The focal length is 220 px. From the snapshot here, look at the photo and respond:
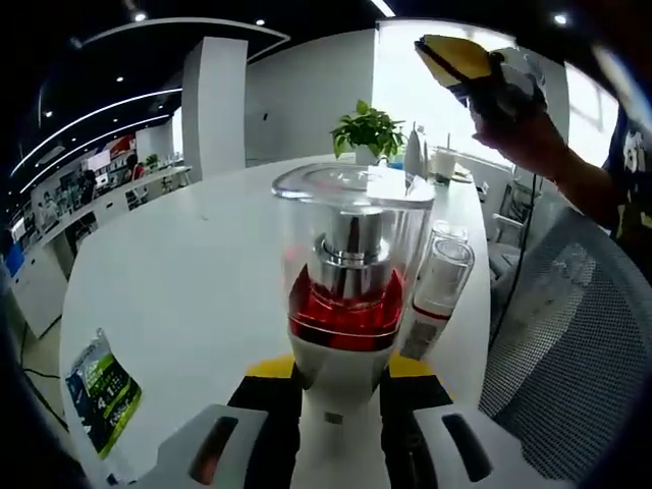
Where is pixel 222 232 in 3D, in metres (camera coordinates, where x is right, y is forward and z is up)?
(-0.227, 0.386, 0.049)

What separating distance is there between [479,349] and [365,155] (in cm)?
105.3

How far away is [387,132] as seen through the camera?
95.8 centimetres

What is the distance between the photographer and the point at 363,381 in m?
0.077

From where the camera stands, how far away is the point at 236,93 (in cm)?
194.1

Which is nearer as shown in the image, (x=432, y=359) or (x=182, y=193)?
(x=432, y=359)

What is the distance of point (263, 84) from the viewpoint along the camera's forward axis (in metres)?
2.342

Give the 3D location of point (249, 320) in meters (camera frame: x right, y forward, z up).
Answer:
(-0.094, 0.213, -0.068)

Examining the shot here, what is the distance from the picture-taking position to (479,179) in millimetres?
1680

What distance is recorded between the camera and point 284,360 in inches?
3.83

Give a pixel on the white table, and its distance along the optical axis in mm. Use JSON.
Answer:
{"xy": [194, 275], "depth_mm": 270}

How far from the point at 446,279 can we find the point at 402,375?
5.8 centimetres

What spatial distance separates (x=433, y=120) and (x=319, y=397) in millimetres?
2548

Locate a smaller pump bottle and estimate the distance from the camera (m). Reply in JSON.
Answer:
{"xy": [440, 280], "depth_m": 0.112}

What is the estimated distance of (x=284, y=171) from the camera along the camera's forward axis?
0.921 m

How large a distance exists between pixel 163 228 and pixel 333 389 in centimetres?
56.4

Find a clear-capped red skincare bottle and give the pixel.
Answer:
(346,280)

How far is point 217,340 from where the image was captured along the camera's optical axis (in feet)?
0.606

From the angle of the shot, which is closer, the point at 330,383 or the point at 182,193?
the point at 330,383

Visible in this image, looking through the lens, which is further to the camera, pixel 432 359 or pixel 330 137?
pixel 330 137
